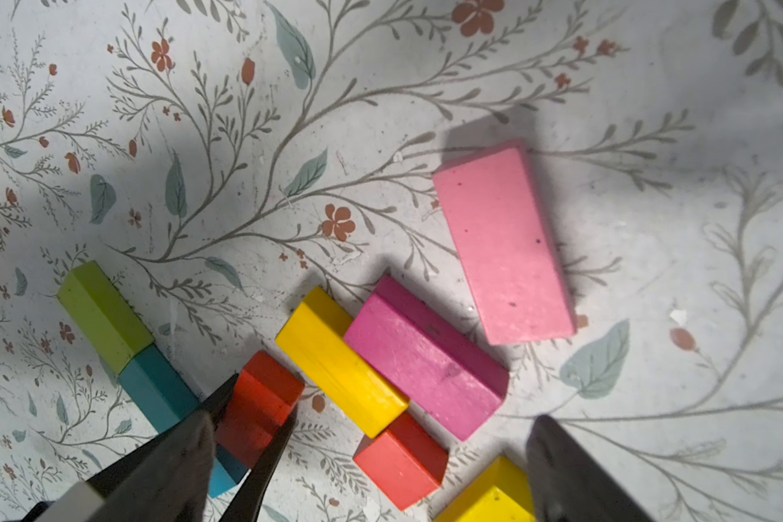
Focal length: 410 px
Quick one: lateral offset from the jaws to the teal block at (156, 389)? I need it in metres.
Left by 0.126 metres
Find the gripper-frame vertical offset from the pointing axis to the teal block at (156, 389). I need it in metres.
Down by 0.109 metres
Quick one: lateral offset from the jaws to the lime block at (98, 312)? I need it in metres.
Left by 0.160 metres
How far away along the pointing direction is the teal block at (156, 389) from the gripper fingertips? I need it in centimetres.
10.4 centimetres
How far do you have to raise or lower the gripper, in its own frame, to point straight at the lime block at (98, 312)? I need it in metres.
Down by 0.073 metres
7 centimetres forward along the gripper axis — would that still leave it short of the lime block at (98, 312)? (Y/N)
Y
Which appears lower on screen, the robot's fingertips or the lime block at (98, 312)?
The robot's fingertips
